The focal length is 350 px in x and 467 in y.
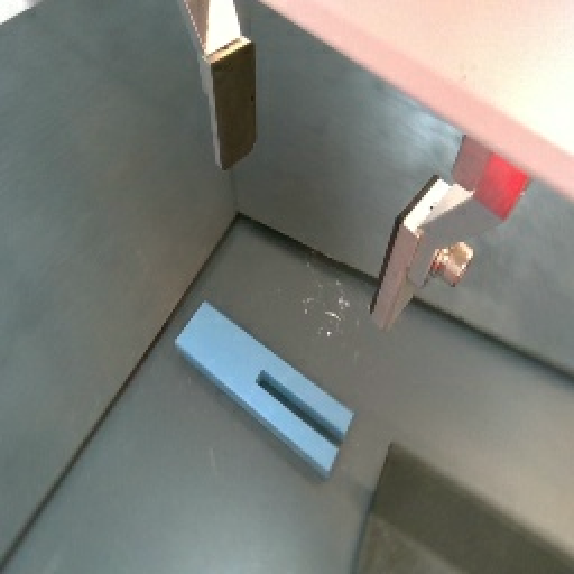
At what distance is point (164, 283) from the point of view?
320 millimetres

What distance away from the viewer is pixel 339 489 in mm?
253

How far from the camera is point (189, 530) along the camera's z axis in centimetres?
24.4

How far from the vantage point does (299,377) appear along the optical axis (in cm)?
28.0

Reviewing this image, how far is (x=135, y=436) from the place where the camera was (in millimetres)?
276

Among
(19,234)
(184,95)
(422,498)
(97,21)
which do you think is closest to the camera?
(422,498)

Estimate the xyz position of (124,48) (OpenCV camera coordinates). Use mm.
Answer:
(-139, -162, 311)

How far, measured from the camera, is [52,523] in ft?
0.813

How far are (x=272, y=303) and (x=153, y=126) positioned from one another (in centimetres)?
16.5

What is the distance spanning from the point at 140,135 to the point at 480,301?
320 mm

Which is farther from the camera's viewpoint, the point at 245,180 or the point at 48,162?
the point at 245,180

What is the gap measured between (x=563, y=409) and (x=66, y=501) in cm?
38.5

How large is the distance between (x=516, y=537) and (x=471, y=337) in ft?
0.434

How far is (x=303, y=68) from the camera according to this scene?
0.346 meters

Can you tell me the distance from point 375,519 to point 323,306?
14.3 centimetres

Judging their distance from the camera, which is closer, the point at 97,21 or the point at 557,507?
the point at 557,507

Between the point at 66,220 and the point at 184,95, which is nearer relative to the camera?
the point at 66,220

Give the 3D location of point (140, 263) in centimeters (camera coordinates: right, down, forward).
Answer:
(-12.3, -1.7, 30.6)

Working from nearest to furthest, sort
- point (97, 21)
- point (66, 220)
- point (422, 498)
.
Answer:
point (422, 498) → point (66, 220) → point (97, 21)

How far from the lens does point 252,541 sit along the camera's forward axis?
0.240m

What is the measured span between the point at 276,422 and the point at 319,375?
5.3 cm

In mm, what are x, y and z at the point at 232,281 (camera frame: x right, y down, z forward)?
(-47, -6, 347)

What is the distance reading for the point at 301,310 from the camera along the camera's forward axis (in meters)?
0.329
